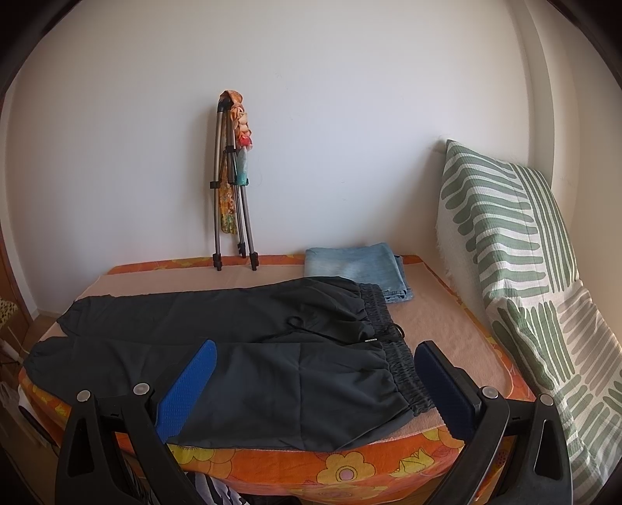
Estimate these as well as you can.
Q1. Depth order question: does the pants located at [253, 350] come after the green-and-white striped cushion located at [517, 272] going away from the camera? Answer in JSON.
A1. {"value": false}

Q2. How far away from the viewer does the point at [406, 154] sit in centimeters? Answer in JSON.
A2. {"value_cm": 64}

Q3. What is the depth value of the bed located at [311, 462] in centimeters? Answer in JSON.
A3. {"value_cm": 22}

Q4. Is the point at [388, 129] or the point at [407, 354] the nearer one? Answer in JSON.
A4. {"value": "point at [407, 354]"}

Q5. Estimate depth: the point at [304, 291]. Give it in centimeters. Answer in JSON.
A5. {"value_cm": 51}

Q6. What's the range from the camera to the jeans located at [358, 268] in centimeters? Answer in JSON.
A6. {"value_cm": 61}

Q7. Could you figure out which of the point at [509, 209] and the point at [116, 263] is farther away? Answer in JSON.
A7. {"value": "point at [116, 263]"}

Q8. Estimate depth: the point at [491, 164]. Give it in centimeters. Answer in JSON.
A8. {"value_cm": 54}

